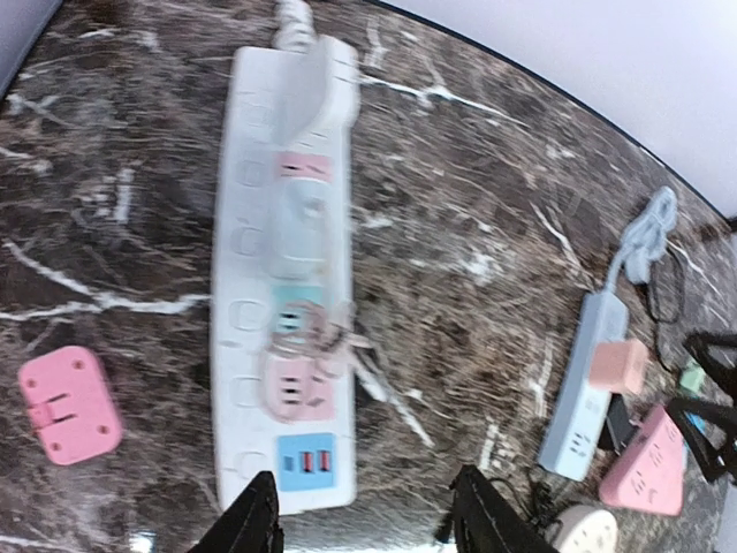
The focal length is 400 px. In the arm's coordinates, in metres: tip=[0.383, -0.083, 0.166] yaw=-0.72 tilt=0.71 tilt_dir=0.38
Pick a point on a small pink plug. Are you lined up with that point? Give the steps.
Small pink plug: at (69, 403)
Where the gripper would land if it went straight down: (286, 420)
Gap right in the image ≈ -0.130 m
Gap up in the image ≈ 0.003 m
Image right, in the arm's axes = (cos(yaw), sin(yaw)) = (cos(-0.72), sin(-0.72)) = (0.752, -0.659)
Image up, in the arm's axes = (-sin(yaw), cos(yaw)) = (0.659, 0.752)
Move = gap right × image right + gap up × image up = -0.130 × (0.752, -0.659) + 0.003 × (0.659, 0.752) = (-0.096, 0.088) m
New position = tip + move = (0.383, -0.083) + (-0.096, 0.088) = (0.287, 0.005) m
Length of the move = √((-0.096)² + 0.088²) = 0.130 m
Lined up (within 0.02 m)? 0.130 ≥ 0.02, so no
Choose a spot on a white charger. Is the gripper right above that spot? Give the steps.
White charger: at (302, 225)
Where the gripper would land if it went straight down: (286, 420)
Gap right in the image ≈ 0.008 m
Gap up in the image ≈ 0.111 m
Image right, in the arm's axes = (cos(yaw), sin(yaw)) = (cos(-0.72), sin(-0.72)) = (0.752, -0.659)
Image up, in the arm's axes = (-sin(yaw), cos(yaw)) = (0.659, 0.752)
Move = gap right × image right + gap up × image up = 0.008 × (0.752, -0.659) + 0.111 × (0.659, 0.752) = (0.079, 0.078) m
New position = tip + move = (0.383, -0.083) + (0.079, 0.078) = (0.462, -0.005) m
Length of the move = √(0.079² + 0.078²) = 0.111 m
Lined up (within 0.02 m)? 0.111 ≥ 0.02, so no
